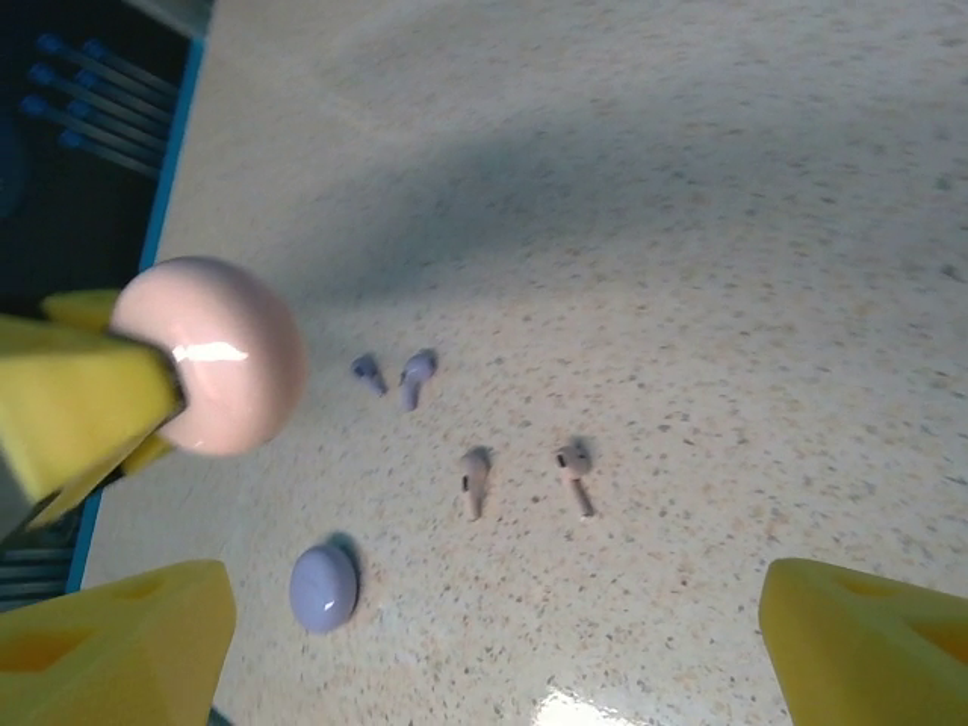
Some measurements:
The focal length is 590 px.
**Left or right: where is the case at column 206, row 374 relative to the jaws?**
left

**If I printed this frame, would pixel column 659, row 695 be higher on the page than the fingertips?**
no

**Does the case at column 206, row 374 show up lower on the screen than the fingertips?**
no

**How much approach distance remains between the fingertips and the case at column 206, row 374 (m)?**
about 0.049 meters

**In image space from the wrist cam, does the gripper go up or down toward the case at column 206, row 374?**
up

